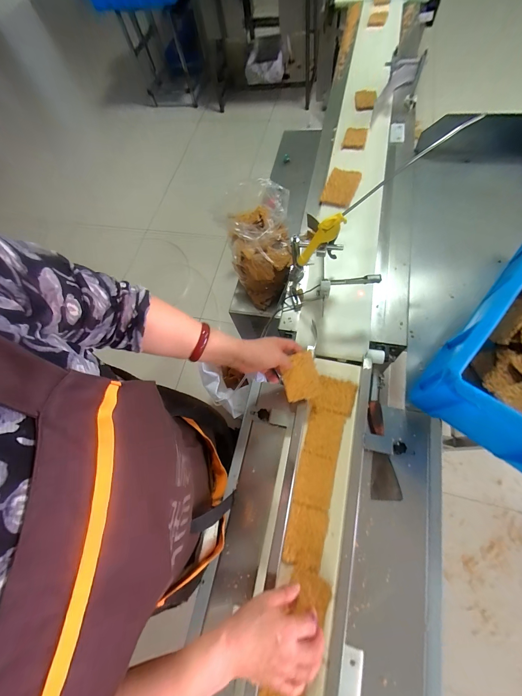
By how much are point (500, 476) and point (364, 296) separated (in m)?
1.020

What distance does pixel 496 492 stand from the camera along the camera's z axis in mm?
1060

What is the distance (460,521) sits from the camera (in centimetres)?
104.3

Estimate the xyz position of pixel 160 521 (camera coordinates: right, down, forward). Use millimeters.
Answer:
(-88, 152, 240)

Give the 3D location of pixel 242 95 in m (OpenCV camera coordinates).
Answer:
(-0.133, -1.849, 2.011)

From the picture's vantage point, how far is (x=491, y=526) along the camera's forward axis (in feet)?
3.375

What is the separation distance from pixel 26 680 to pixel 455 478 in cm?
136.7

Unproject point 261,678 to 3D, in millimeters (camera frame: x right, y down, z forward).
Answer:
(0, 434, 360)

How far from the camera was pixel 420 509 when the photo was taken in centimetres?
49.0

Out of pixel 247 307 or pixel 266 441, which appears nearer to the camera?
pixel 266 441

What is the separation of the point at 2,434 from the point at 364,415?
1.748 feet

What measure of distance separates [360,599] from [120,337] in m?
0.562

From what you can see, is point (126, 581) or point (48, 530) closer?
point (48, 530)

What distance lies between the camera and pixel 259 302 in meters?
0.808

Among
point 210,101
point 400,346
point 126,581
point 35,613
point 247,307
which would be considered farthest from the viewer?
point 210,101

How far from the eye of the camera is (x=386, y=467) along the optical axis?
1.715ft

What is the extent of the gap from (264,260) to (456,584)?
4.246ft

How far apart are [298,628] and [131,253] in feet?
6.373

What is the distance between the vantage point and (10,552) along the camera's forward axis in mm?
143

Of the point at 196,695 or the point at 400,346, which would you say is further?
the point at 400,346

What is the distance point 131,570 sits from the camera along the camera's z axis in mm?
200

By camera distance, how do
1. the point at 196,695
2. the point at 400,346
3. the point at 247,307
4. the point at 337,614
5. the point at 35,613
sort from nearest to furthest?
the point at 35,613 < the point at 196,695 < the point at 337,614 < the point at 400,346 < the point at 247,307

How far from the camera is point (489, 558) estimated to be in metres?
0.998
